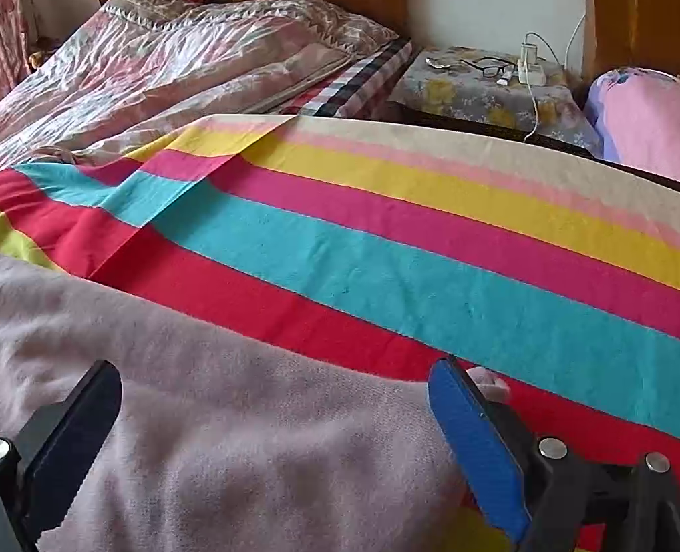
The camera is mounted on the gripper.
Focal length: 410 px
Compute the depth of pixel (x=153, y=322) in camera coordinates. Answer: ~18.4 centimetres
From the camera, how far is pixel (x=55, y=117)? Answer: ~102.7 centimetres
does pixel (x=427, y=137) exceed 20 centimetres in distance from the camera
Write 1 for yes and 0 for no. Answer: 1
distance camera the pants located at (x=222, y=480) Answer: ~12.8 centimetres
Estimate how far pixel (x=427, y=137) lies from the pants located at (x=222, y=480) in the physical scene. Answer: ~33.4 centimetres
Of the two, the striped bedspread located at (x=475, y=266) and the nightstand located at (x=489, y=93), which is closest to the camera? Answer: the striped bedspread
